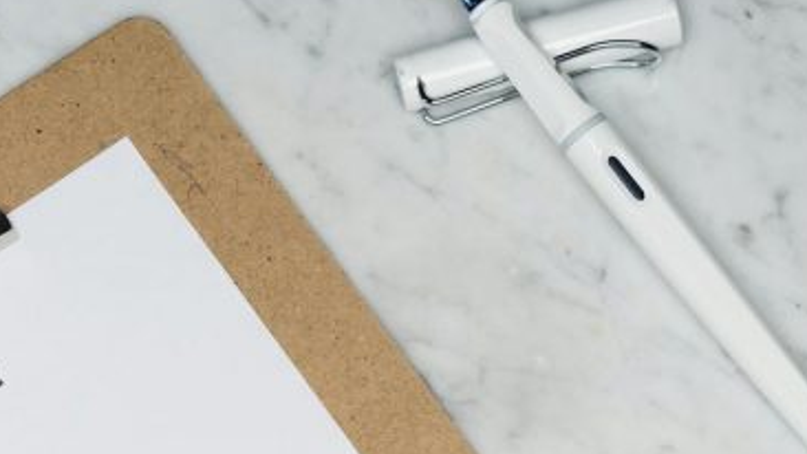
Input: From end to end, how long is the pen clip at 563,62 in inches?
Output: 2.2 inches
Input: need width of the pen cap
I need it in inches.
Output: 0.6 inches
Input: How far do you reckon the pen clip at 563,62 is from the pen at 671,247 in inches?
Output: 2.0 inches
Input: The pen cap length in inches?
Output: 2.6 inches
